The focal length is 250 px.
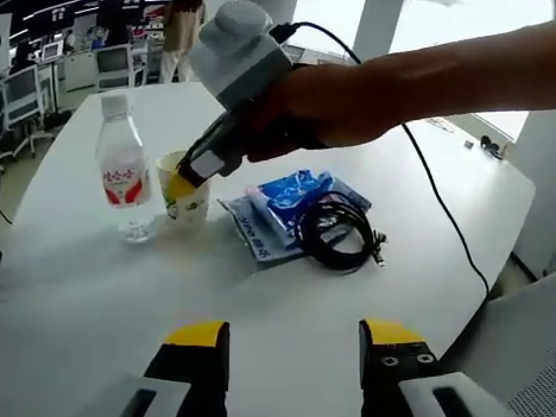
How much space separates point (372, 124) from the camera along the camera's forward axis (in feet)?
0.552

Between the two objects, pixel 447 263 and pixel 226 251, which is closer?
pixel 226 251

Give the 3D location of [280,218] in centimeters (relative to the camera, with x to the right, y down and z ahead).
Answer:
(0.4, 1.1, 30.3)

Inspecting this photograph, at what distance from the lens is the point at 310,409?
161mm

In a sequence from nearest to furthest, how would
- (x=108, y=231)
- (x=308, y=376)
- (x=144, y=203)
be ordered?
(x=308, y=376) → (x=144, y=203) → (x=108, y=231)

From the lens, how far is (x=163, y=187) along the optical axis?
0.845 ft

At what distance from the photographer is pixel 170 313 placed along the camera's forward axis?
0.702ft

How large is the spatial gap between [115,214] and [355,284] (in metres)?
0.287

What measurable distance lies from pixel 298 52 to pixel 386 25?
120.4 centimetres

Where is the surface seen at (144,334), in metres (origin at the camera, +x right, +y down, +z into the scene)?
(-0.127, 0.116, 0.189)

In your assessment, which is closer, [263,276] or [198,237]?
[263,276]

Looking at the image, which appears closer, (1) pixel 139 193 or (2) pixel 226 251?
(1) pixel 139 193

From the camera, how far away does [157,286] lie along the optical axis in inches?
9.17

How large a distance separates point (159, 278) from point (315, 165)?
0.359 meters

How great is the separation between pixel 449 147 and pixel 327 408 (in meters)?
1.115

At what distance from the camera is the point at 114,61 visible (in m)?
1.765

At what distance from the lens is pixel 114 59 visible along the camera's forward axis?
1756 millimetres

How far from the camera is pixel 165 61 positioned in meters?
2.095

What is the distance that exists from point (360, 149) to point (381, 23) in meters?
2.904

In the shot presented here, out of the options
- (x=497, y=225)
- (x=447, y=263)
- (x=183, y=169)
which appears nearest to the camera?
(x=183, y=169)

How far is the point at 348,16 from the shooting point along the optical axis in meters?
2.809

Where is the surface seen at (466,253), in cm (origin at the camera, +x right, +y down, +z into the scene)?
(33.3, 8.0, 34.9)

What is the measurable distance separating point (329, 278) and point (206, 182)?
17.9 centimetres
